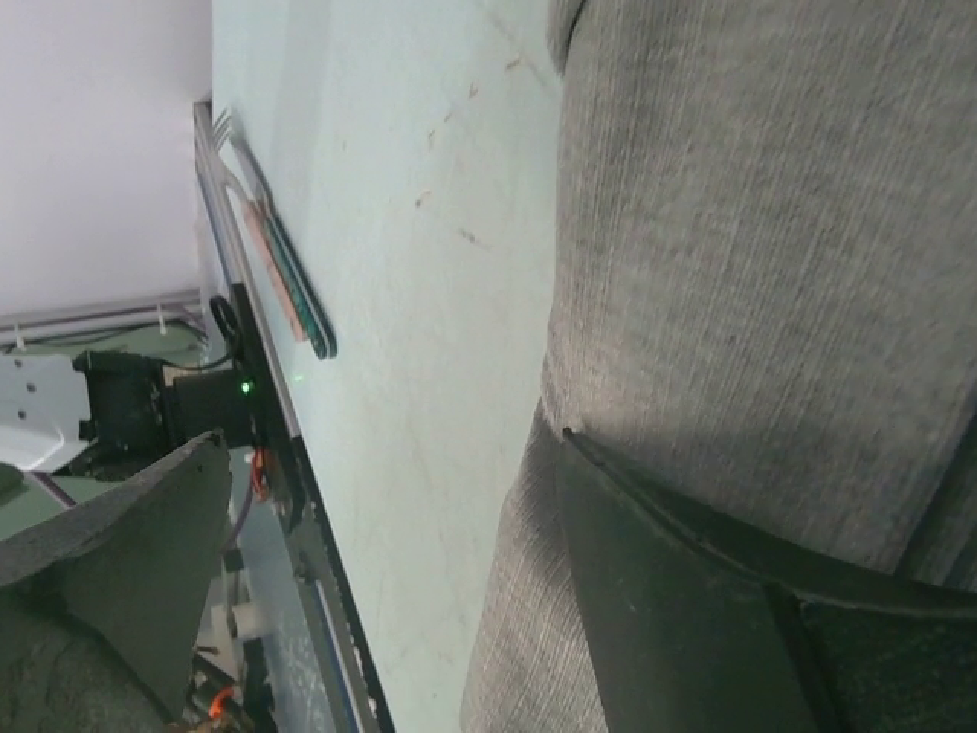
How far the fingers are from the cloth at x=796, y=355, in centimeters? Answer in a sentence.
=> The distance separating the cloth at x=796, y=355 from the fingertips is 8.3 cm.
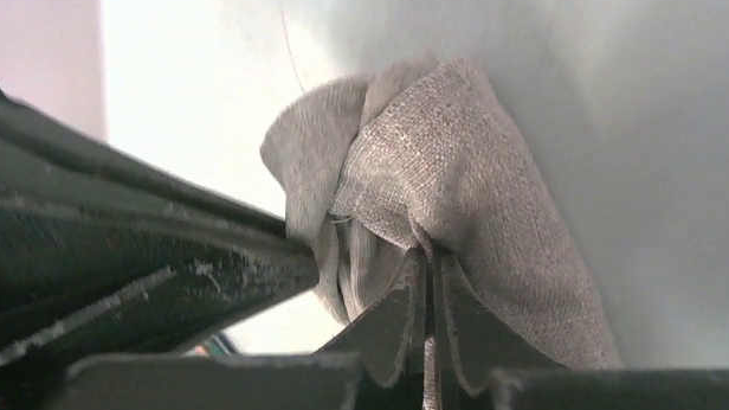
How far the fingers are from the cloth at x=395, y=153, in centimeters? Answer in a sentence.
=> The distance separating the cloth at x=395, y=153 from the fingertips is 3.8 cm.
